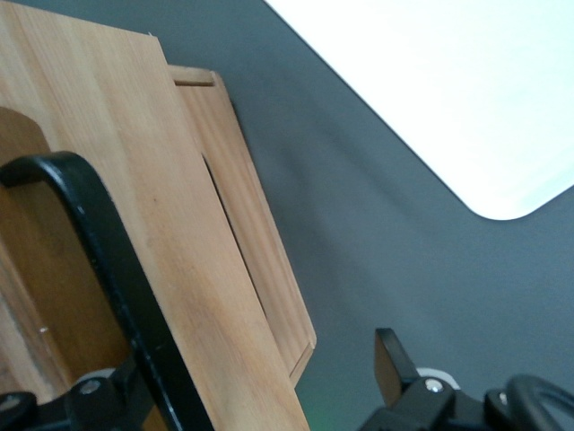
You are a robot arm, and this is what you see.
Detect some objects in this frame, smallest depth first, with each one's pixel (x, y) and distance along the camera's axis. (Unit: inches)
- wooden drawer cabinet: [167, 145], 7.8 in
- white board: [482, 91], 11.1 in

